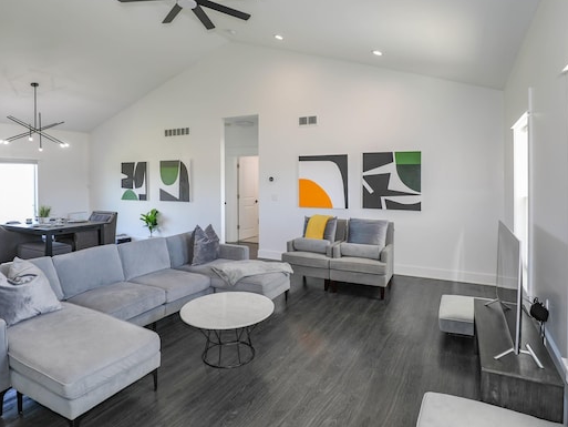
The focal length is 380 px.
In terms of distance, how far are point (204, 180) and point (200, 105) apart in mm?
1557

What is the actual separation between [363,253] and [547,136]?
2.88m

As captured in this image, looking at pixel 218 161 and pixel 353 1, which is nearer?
pixel 353 1

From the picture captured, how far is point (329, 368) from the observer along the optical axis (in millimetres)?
3041

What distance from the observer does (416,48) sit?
185 inches

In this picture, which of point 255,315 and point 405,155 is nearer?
point 255,315

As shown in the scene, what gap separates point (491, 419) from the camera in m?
1.77

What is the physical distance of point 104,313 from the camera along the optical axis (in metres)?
3.09

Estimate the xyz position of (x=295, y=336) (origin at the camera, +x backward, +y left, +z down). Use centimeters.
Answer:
(-367, -11, 119)

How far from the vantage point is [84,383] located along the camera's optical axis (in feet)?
6.87

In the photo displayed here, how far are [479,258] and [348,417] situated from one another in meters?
4.11

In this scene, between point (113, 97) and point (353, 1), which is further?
point (113, 97)

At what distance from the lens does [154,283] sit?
383 centimetres

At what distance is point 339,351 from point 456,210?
3.41 meters

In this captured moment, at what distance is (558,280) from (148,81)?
26.7 ft

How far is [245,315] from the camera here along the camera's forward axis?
3.09 meters

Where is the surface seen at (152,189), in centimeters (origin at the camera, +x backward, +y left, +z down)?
(-887, 307, -56)

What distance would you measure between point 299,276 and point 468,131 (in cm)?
329

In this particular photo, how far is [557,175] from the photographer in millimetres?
2274

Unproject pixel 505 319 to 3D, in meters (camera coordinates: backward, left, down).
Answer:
(-2.78, -1.61, 0.77)

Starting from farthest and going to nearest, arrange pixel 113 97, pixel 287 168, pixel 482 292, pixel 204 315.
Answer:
pixel 113 97 → pixel 287 168 → pixel 482 292 → pixel 204 315

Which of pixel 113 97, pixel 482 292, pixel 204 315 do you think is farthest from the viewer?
pixel 113 97

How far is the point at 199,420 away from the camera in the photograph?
7.69ft
